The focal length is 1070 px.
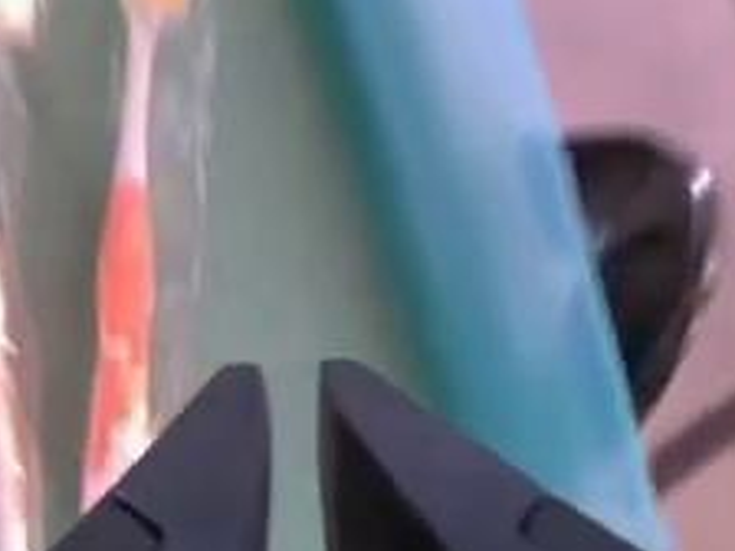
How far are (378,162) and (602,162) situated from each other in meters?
0.072

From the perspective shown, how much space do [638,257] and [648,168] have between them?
34 mm

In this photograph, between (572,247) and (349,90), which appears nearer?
(572,247)

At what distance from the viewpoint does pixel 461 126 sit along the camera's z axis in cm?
22.2

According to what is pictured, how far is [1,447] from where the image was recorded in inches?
7.76

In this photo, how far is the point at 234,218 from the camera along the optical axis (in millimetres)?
233

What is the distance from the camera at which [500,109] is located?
0.213m

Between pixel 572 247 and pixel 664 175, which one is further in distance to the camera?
pixel 664 175

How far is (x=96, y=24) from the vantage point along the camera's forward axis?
210 millimetres

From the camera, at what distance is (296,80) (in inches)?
9.40

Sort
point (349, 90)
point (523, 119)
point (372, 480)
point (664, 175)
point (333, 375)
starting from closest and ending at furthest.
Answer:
point (372, 480)
point (333, 375)
point (523, 119)
point (349, 90)
point (664, 175)

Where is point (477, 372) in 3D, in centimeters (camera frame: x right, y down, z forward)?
(2.4, 2.2, 25.0)

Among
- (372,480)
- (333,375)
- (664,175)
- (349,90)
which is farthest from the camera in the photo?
(664,175)

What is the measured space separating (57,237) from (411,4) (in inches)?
3.36

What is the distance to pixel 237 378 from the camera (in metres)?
0.100

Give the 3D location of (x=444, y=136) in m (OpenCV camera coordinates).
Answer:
(0.015, -0.029, 0.226)

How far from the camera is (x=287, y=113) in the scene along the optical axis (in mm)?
238

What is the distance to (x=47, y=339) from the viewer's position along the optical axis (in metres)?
0.206

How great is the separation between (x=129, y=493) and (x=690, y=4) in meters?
1.672

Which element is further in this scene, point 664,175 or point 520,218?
point 664,175

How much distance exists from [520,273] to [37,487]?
10.7 centimetres

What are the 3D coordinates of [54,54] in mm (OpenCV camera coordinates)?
(-62, -44, 203)

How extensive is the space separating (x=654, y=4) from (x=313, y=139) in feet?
4.739
